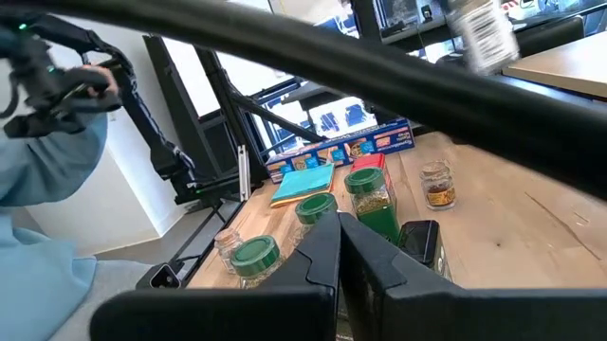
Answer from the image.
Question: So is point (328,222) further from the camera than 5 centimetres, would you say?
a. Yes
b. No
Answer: a

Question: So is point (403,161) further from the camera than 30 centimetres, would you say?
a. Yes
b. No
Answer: a

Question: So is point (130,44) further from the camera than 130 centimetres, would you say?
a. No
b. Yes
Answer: b

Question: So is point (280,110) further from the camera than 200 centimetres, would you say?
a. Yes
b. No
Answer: b

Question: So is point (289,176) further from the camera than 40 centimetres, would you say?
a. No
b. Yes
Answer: b

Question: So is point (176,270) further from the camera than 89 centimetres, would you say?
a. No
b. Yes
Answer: a

